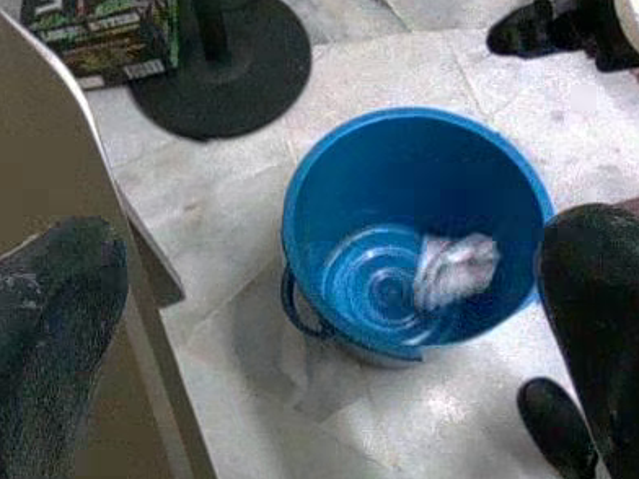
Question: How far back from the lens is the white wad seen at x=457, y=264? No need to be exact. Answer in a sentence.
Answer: The white wad seen at x=457, y=264 appears at a camera distance of 78 cm.

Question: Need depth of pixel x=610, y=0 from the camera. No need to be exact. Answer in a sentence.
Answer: The camera is separated from pixel x=610, y=0 by 32 cm.

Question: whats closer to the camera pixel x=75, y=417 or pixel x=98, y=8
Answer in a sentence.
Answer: Between pixel x=75, y=417 and pixel x=98, y=8, the one closer to the camera is pixel x=75, y=417.

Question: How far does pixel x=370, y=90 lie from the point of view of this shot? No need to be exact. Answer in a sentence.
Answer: Pixel x=370, y=90 sits 98 cm from the camera.

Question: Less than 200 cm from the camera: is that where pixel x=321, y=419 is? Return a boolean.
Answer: True

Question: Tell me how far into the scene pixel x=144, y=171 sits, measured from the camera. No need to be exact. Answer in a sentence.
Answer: Seen from the camera, pixel x=144, y=171 lies at a depth of 93 cm.

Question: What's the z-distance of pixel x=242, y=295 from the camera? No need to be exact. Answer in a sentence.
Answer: Pixel x=242, y=295 sits 87 cm from the camera.

